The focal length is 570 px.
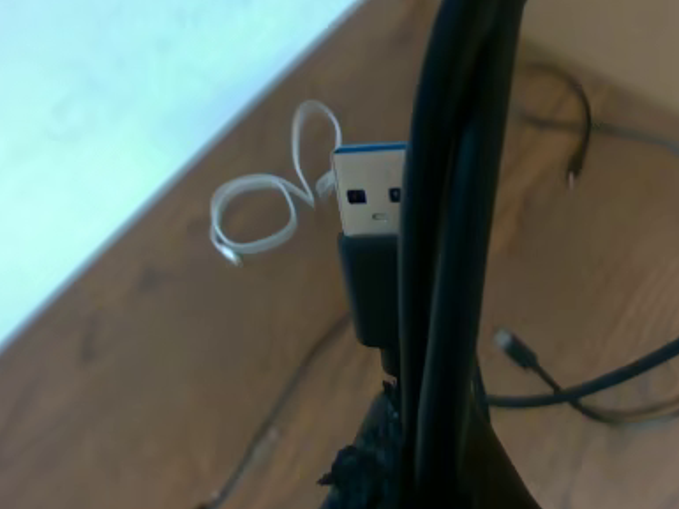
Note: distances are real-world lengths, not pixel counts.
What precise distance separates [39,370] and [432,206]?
65.8 cm

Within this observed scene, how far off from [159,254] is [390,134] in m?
0.279

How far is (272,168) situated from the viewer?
63.6 centimetres

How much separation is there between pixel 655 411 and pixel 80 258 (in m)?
0.588

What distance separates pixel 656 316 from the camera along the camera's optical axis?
1.447 feet

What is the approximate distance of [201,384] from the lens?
1.840 feet

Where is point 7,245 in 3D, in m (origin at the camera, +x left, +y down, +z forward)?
(0.321, -0.010, 0.598)

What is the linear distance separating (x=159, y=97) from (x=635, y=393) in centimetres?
52.7

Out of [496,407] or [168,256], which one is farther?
[168,256]

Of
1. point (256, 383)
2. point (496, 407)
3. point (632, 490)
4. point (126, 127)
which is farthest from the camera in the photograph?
point (126, 127)

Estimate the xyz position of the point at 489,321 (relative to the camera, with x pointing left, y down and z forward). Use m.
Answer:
(-0.131, 0.058, 0.489)

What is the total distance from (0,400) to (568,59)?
2.240 feet

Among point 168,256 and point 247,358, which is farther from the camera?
point 168,256

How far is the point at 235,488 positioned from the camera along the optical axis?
51.1cm

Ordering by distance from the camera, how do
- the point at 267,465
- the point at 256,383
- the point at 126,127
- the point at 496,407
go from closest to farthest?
the point at 496,407
the point at 267,465
the point at 256,383
the point at 126,127

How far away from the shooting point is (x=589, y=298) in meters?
0.466

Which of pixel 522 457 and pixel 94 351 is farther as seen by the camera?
pixel 94 351

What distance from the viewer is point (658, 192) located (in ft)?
1.568

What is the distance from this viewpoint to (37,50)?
0.507 m

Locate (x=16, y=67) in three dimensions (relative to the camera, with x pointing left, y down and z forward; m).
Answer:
(0.268, -0.157, 0.505)

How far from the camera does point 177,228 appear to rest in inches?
25.45

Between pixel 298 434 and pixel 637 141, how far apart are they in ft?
1.336

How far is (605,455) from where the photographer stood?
419 mm
